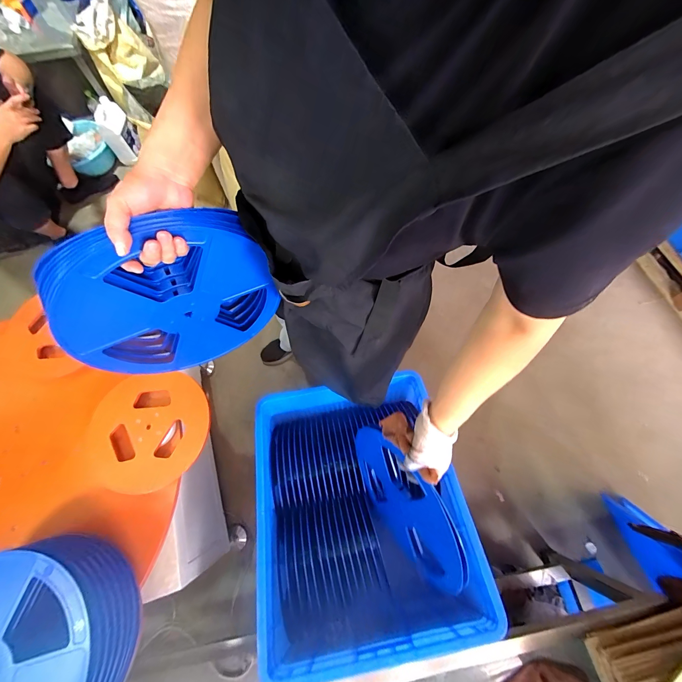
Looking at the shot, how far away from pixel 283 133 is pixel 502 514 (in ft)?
4.362

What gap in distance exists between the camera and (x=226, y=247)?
0.433 metres

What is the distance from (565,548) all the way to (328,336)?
1.137m

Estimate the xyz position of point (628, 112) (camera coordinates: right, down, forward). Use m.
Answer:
(0.120, -0.095, 0.124)

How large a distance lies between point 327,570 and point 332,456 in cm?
25.8

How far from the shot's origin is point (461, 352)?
0.421 metres

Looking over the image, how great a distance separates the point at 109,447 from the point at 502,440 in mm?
1289

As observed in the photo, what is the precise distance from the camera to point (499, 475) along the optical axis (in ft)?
3.787

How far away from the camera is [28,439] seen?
72.7 centimetres

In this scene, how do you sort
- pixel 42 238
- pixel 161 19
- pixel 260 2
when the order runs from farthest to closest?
1. pixel 42 238
2. pixel 161 19
3. pixel 260 2

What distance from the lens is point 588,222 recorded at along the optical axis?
16.7 centimetres

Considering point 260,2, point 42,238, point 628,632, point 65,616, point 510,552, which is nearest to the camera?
point 260,2

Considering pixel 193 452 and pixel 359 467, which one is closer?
pixel 193 452

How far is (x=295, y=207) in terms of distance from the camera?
25.2 centimetres

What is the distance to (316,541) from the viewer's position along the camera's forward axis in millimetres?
728

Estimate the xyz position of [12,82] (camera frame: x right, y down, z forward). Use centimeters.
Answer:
(-115.6, -91.0, 105.0)

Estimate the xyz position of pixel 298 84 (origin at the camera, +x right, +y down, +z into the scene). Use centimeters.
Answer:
(-2.8, -17.0, 19.7)

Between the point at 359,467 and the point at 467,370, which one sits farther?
the point at 359,467

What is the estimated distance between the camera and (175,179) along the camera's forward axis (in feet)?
1.134

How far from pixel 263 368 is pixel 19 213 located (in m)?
1.087

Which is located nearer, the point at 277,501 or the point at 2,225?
the point at 277,501

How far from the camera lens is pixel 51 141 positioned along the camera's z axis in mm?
1326

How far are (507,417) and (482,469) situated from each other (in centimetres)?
23.0
